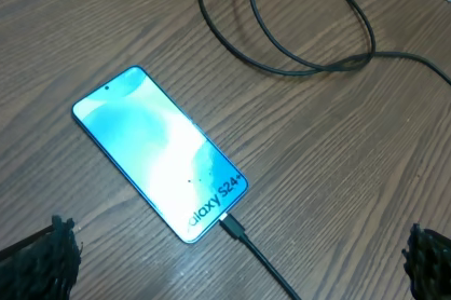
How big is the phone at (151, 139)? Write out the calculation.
Physical size ≈ 15.5 cm
Endpoints: (103, 85), (219, 215)
Size in pixels = √((219 - 103)² + (215 - 85)²) = 174 px
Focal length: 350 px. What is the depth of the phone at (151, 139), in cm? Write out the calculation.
Distance from the camera = focal length · physical size / size in pixels = 350 · 15.5 / 174 = 31.2 cm
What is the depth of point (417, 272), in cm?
9.4
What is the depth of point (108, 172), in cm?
29.6
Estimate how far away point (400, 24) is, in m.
0.45
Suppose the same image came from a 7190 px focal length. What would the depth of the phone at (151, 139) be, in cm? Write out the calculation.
Distance from the camera = focal length · physical size / size in pixels = 7190 · 15.5 / 174 = 640.5 cm
